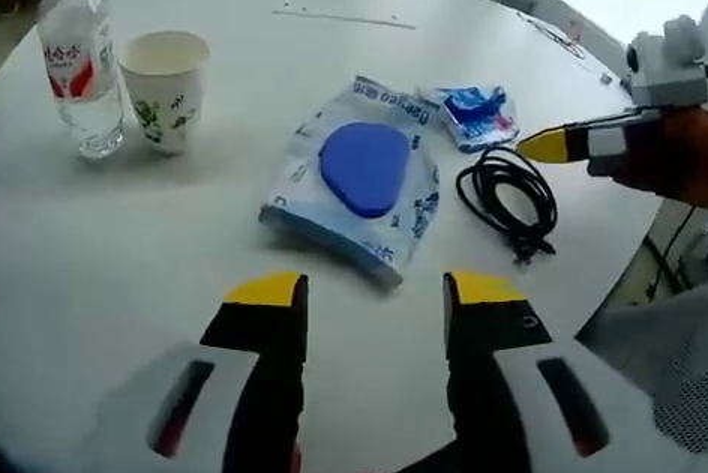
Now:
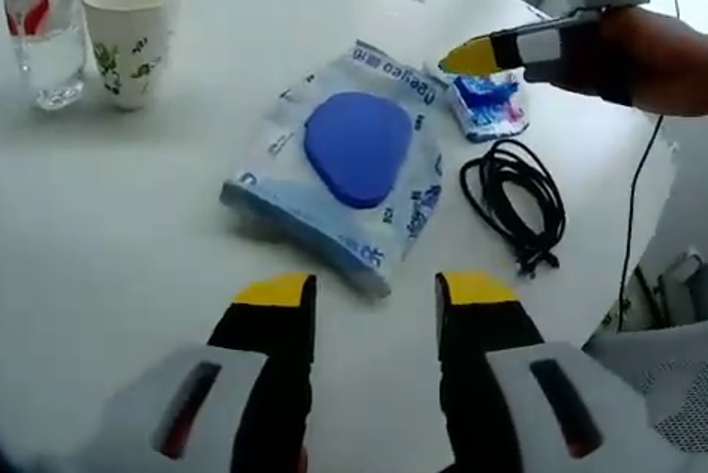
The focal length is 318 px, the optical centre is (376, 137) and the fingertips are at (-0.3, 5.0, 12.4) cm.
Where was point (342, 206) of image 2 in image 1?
[357, 217]
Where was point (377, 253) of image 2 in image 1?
[388, 250]
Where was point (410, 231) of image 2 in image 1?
[414, 233]
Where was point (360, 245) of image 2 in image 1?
[375, 246]
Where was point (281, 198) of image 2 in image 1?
[309, 214]
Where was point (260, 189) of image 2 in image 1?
[291, 209]
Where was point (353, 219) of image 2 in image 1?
[367, 227]
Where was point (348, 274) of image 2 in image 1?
[367, 269]
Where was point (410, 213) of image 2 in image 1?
[413, 218]
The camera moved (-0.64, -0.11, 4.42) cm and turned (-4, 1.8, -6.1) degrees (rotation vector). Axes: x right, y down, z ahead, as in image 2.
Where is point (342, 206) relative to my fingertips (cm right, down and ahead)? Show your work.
In image 1: (357, 217)
Lens distortion: small
Corrected for the turn = (357, 217) rotated by (4, -1.8, 6.1) degrees = (340, 191)
Parallax in y = 191 - 206 = -15 px
Pixels from centre = 191 - 137 = 54 px
Depth = (focal length × move down - pixels from centre × move ahead) / parallax = (318 × (-0.11) - 54 × 4.42) / (-15) = (-34.98 - 238.68) / (-15) = -273.66 / (-15) = 18.2 cm
Right of the camera = (x - centre x) × depth / focal length = (342 - 376) × 18.2 / 318 = -1.9 cm
Down from the camera = (y - centre y) × depth / focal length = (206 - 137) × 18.2 / 318 = 3.9 cm
From the fingertips = (right, down, depth) - fingertips = (-1.9, 3.9, 18.2) - (-0.3, 5.0, 12.4) = (-1.6, -1.1, 5.8) cm
Between the fingers? no
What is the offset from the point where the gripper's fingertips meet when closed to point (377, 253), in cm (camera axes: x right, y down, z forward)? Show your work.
In image 1: (388, 250)
Lens distortion: small
Corrected for the turn = (388, 250) rotated by (4, -1.8, 6.1) degrees = (367, 226)
Parallax in y = 226 - 253 = -27 px
Pixels from centre = 226 - 137 = 89 px
Depth = (focal length × move down - pixels from centre × move ahead) / parallax = (318 × (-0.11) - 89 × 4.42) / (-27) = (-34.98 - 393.38) / (-27) = -428.36 / (-27) = 15.9 cm
Right of the camera ≈ 0.0 cm
Down from the camera ≈ 6.1 cm
From the fingertips = (right, down, depth) - fingertips = (0.0, 6.1, 15.9) - (-0.3, 5.0, 12.4) = (0.3, 1.1, 3.5) cm
Between the fingers? no
